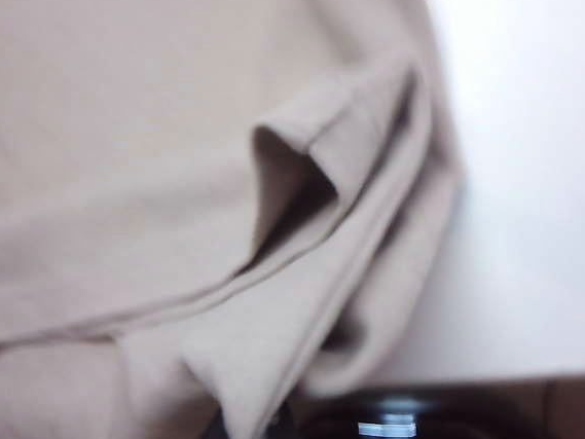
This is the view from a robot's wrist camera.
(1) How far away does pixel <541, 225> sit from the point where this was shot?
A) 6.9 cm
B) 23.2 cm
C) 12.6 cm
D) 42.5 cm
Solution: C)
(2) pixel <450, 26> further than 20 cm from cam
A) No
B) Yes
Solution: A)
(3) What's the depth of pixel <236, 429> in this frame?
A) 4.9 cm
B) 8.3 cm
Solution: B)
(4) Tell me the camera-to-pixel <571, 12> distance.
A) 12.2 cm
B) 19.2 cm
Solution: A)
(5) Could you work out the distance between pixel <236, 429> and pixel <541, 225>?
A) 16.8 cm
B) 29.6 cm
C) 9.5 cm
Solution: C)
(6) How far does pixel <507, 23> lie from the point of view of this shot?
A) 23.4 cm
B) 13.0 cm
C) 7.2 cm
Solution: B)
